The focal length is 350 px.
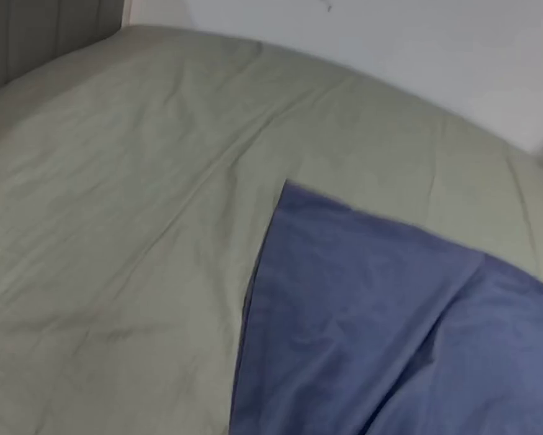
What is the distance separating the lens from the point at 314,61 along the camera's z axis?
0.940 metres

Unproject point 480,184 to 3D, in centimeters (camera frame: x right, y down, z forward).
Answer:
(39.9, -8.2, 61.2)

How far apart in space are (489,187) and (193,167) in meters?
0.555

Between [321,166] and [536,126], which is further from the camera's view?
[536,126]

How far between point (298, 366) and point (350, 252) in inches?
5.86

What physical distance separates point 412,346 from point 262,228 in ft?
0.637

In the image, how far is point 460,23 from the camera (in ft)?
2.738

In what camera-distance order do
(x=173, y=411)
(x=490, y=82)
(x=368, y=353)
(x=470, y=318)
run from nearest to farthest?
(x=173, y=411)
(x=368, y=353)
(x=470, y=318)
(x=490, y=82)

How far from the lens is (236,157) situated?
1.549ft

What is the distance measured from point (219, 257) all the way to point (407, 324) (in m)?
0.192

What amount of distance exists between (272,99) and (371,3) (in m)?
0.511

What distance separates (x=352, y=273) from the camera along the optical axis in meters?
0.346

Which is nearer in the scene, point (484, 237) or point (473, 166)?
point (484, 237)

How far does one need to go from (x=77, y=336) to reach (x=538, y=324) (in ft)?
1.676

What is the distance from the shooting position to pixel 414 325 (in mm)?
309

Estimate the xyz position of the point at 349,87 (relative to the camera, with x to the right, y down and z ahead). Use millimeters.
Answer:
(171, -322, 828)

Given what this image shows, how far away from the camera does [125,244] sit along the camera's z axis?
12.97 inches

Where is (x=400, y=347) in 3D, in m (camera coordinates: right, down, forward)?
(0.115, 0.116, 0.287)

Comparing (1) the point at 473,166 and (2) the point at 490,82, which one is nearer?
(1) the point at 473,166

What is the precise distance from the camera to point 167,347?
0.257m

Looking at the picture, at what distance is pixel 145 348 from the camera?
0.833ft

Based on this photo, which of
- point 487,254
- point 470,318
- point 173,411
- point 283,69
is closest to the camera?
point 173,411

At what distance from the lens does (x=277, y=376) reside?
9.83 inches
